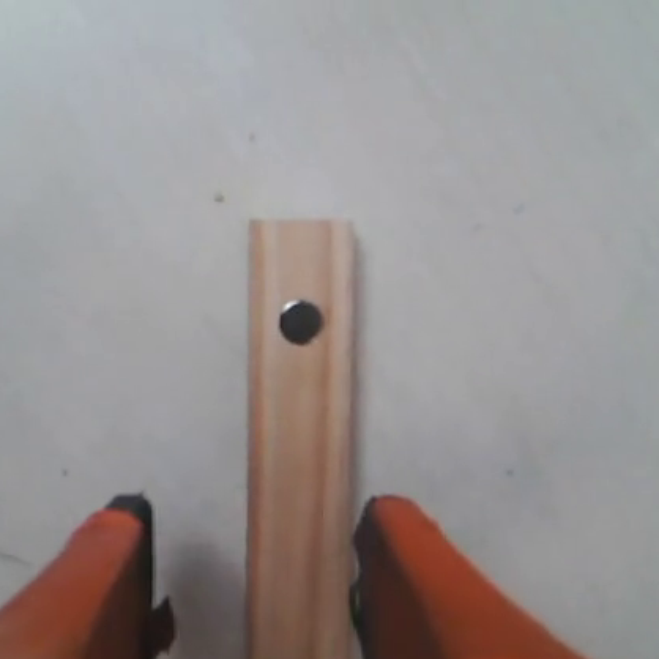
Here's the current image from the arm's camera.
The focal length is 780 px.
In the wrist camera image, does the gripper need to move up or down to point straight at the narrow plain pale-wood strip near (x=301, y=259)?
Move the hand up.
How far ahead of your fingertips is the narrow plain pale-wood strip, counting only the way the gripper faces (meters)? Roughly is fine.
0.02m or so.
